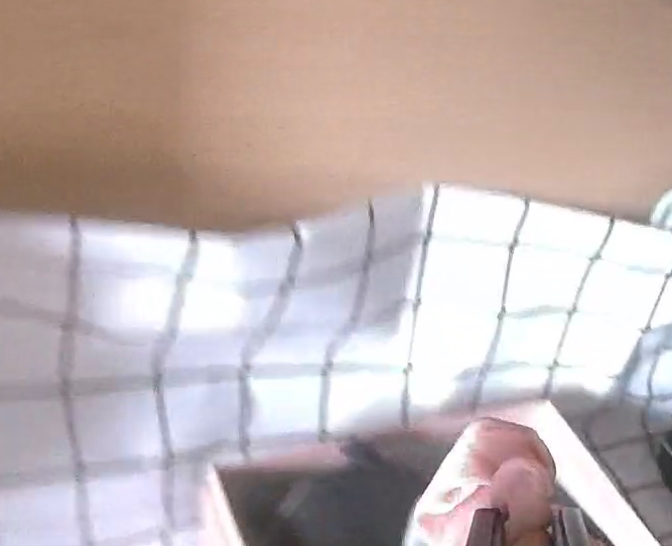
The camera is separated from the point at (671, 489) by 45.3 centimeters.
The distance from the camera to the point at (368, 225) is 35.2 centimeters.
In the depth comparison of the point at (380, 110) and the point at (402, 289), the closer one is the point at (380, 110).
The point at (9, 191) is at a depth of 31.1 centimeters.
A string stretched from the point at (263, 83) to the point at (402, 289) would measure 13.8 centimeters.
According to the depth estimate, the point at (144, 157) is 32.5 centimeters from the camera.
